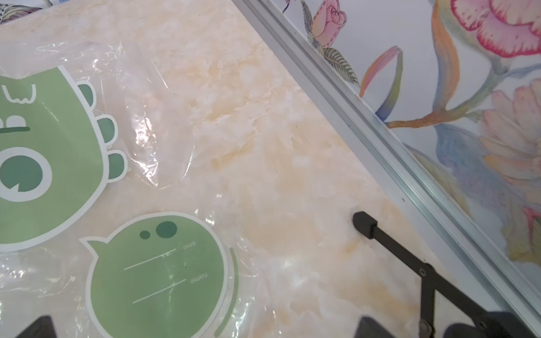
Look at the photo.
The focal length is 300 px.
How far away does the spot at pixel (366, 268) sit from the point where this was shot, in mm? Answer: 265
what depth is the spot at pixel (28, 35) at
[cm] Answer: 35.0
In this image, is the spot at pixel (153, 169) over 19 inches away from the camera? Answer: no
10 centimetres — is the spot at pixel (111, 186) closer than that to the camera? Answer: no
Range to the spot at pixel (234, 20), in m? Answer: 0.397
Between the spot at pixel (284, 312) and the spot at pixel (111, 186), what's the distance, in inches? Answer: 7.5
